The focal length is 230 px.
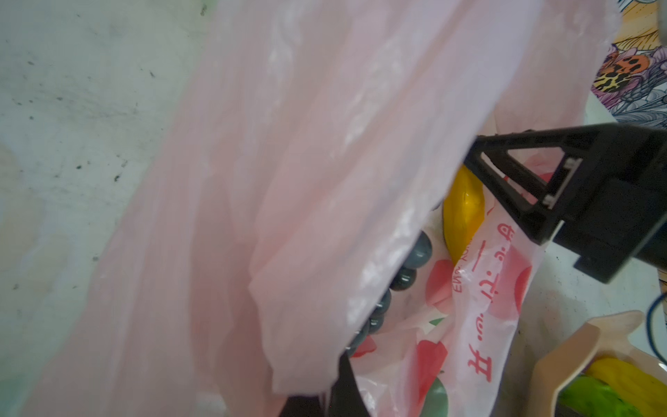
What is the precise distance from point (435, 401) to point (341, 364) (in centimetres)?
9.6

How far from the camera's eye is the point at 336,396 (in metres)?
0.063

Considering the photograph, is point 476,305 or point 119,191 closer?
point 119,191

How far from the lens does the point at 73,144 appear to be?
0.109m

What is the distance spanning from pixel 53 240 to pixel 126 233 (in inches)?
0.96

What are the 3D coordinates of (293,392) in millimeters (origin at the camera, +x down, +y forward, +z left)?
(53, 69, 10)

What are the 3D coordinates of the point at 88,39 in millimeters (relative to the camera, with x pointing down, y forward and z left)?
(-76, 118, 120)

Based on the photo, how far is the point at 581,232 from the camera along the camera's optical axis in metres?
0.126

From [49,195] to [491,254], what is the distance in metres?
0.246

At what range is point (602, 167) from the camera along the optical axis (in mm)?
115

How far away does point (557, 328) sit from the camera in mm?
273

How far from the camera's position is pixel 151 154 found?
12.2cm

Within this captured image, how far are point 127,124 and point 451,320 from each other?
0.204 m

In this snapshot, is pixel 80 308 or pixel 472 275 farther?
pixel 472 275

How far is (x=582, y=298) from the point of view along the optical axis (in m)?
0.312

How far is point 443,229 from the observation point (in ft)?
0.647

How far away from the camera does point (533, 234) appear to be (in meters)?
0.142

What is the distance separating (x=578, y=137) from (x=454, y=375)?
0.139 meters

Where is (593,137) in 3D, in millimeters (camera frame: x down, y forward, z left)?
(-31, 121, -138)

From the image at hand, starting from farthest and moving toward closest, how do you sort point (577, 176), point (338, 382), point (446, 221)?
1. point (446, 221)
2. point (577, 176)
3. point (338, 382)

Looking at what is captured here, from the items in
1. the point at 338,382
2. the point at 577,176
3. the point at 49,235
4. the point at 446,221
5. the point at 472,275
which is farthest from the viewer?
the point at 446,221

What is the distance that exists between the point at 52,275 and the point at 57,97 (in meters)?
0.076

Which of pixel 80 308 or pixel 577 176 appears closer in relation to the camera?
pixel 80 308
